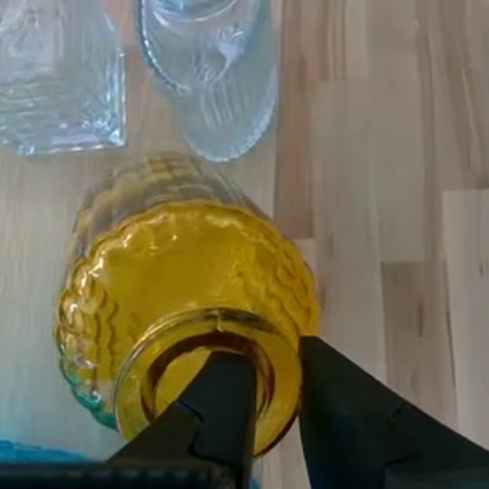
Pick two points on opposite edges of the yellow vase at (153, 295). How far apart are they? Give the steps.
Physical span ≈ 5.5 cm
Endpoints: (65, 278), (316, 327)
Apparent span = √((316 - 65)² + (327 - 278)²) = 256 px
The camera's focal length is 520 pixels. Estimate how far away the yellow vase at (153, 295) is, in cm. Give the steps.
Depth = focal length · physical span / apparent span = 520 · 5.5 / 256 = 11.2 cm
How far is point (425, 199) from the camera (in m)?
0.361
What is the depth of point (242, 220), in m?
0.110
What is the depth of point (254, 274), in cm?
10.7
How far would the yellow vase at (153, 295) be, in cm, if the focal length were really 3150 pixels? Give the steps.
Depth = focal length · physical span / apparent span = 3150 · 5.5 / 256 = 67.7 cm
